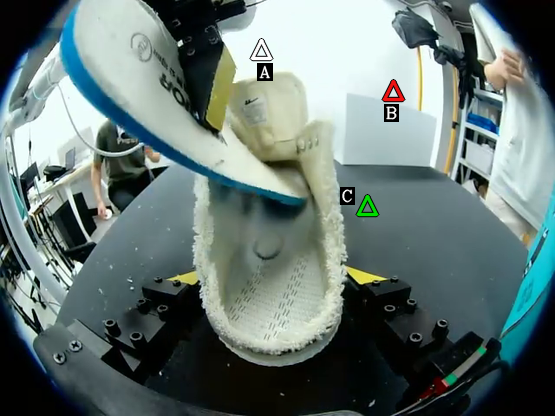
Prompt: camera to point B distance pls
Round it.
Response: Roughly 44 in.

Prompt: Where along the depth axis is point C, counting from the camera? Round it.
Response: Roughly 8 in.

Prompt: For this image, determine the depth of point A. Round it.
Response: Roughly 40 in.

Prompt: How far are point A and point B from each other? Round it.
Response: Roughly 45 in.

